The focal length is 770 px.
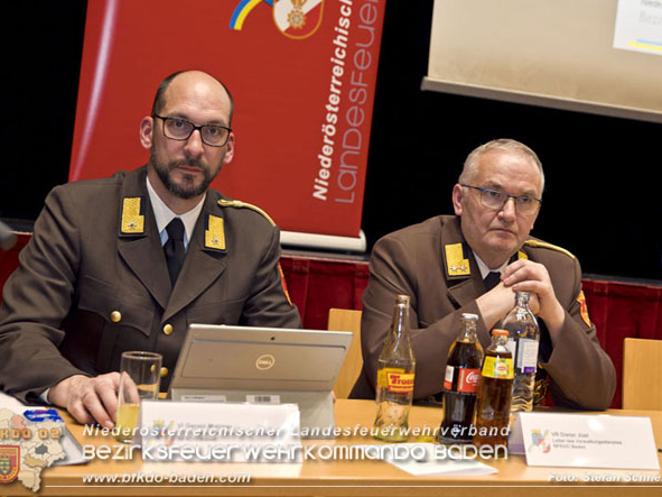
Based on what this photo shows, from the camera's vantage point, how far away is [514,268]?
191cm

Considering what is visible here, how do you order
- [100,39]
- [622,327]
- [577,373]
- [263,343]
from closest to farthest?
[263,343], [577,373], [100,39], [622,327]

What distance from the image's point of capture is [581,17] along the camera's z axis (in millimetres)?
3803

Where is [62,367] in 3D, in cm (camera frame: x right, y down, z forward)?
(-55, 24, 157)

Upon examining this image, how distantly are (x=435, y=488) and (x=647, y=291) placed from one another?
281cm

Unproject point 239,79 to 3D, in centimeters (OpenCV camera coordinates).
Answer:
(-39, -72, 326)

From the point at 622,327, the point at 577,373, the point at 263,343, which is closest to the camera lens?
the point at 263,343

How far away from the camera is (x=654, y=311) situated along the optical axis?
3696mm

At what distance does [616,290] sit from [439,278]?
183 cm

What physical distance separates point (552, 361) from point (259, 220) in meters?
0.92

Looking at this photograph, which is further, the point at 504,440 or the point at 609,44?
the point at 609,44

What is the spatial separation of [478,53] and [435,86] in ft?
0.91

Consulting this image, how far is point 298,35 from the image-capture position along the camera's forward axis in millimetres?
3335

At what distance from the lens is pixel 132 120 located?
3150 mm

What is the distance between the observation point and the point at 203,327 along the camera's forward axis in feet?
4.18

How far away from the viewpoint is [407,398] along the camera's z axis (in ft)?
4.81

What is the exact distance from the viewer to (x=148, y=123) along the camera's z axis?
2203 mm

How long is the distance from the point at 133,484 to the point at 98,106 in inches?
90.3

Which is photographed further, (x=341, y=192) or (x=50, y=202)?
(x=341, y=192)

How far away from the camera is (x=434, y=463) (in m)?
1.32

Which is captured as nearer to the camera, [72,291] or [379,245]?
[72,291]

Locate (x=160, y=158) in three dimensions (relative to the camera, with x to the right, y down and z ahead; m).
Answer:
(-0.46, -0.24, 2.08)

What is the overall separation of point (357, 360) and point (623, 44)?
244cm
